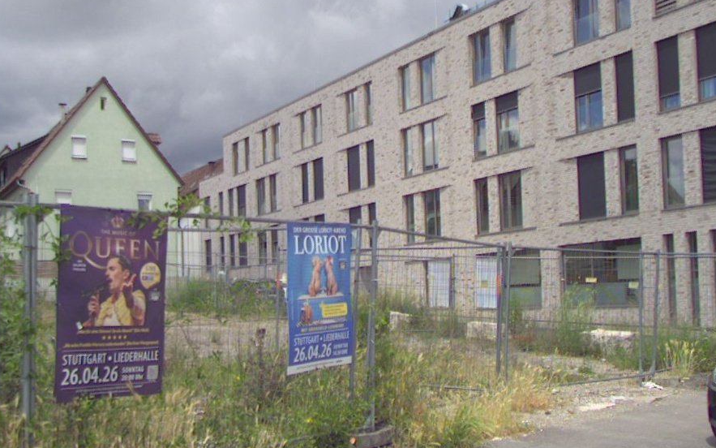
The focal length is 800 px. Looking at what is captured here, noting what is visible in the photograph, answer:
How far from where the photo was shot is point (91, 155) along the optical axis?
3685 centimetres

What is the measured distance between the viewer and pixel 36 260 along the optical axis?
181 inches

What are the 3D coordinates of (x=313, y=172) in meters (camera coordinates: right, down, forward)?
(-2.89, -3.07, 50.83)

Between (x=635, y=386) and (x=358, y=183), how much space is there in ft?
116

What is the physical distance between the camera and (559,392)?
1074 centimetres

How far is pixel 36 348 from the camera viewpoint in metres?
4.63

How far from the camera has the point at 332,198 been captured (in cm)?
4869

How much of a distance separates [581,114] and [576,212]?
12.7 ft

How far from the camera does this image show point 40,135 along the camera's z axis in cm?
4291

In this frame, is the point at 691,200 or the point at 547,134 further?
the point at 547,134

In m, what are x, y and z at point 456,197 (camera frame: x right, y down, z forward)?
(4.57, -1.19, 39.54)

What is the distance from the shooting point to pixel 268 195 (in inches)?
2199

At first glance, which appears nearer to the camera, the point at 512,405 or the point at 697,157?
the point at 512,405

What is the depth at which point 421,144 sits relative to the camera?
4203 centimetres

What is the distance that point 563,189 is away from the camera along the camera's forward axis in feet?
112

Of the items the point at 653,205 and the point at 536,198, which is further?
the point at 536,198

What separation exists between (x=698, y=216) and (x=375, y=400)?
24443 millimetres

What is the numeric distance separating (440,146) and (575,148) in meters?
7.75

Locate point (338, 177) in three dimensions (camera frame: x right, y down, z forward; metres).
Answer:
(-1.27, -2.62, 48.25)

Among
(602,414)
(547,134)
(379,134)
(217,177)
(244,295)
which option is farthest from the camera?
(217,177)

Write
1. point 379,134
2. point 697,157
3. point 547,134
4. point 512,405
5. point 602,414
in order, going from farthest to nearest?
point 379,134, point 547,134, point 697,157, point 602,414, point 512,405

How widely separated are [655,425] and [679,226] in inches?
888

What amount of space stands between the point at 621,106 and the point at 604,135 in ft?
3.94
